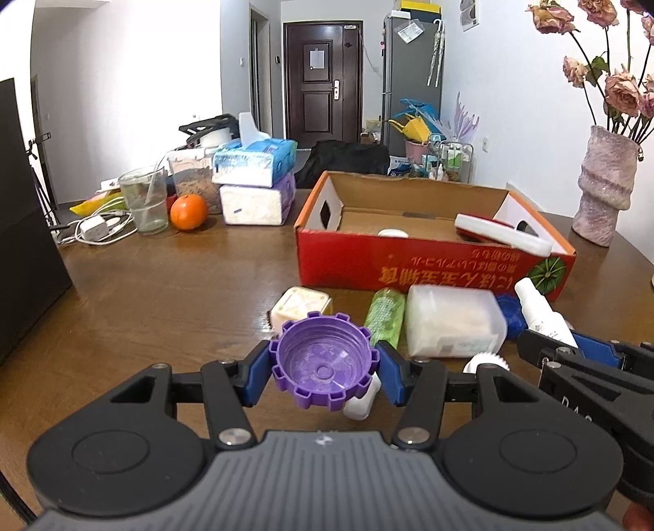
Going straight from the frosted white plastic container near (454,323) to the purple ridged cap near (325,362) covers 5.3in.
The desk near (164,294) lies at roughly 12.8in from the camera.
The purple ridged cap measures 1.9in across.
